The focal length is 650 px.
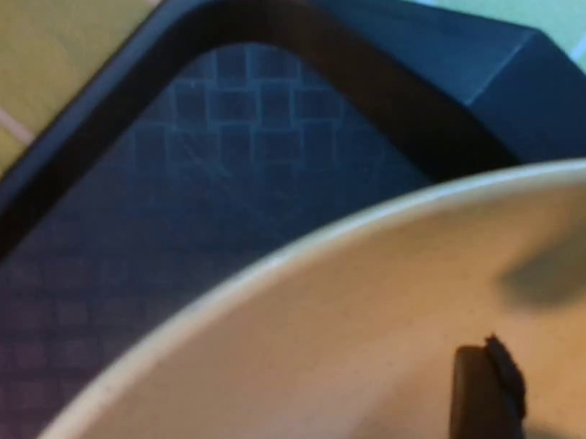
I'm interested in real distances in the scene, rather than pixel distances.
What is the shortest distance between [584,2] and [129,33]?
12.0 centimetres

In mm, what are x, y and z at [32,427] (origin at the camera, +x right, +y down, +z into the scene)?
(-68, 55, 180)

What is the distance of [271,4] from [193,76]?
28 millimetres

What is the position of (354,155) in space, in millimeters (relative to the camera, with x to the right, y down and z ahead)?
(16, -17, 174)

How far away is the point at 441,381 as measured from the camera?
149 mm

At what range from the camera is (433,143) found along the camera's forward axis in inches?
6.35

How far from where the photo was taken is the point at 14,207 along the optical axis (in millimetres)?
178

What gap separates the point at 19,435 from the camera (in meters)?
0.180

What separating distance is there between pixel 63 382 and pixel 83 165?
0.188 ft

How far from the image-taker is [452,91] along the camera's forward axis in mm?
147

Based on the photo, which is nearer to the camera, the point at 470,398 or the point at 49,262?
the point at 470,398

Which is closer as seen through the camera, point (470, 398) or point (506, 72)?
point (470, 398)

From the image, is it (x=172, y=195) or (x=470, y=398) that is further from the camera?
(x=172, y=195)

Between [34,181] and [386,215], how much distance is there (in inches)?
4.65

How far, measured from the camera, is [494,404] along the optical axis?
9.0 cm

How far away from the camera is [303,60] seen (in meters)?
0.172

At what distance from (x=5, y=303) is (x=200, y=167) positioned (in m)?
0.062

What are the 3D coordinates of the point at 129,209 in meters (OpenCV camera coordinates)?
(-0.043, -0.003, 0.177)

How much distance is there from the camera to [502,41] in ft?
0.486

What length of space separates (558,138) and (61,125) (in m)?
0.123

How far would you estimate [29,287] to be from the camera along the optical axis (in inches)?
7.05
